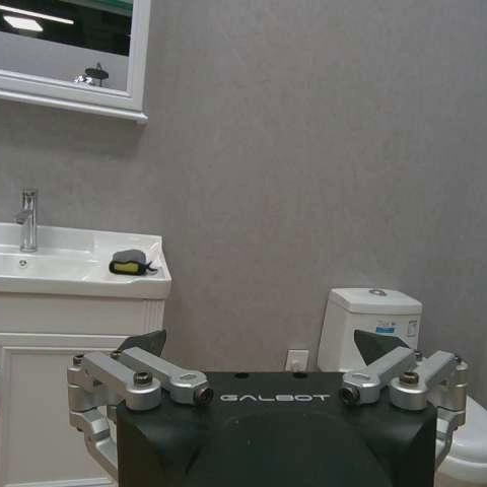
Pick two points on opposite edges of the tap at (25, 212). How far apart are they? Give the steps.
Physical size ≈ 19.3 cm
Endpoints: (25, 189), (25, 252)
Apparent size = 252 − 189 = 63 px
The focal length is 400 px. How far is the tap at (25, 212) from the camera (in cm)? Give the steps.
Depth = focal length × physical size / apparent size = 400 × 19.3 / 63 = 122.5 cm
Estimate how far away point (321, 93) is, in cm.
144.3
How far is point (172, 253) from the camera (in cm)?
140.8
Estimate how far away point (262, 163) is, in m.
1.436
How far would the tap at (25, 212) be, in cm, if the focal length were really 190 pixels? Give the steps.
Depth = focal length × physical size / apparent size = 190 × 19.3 / 63 = 58.2 cm
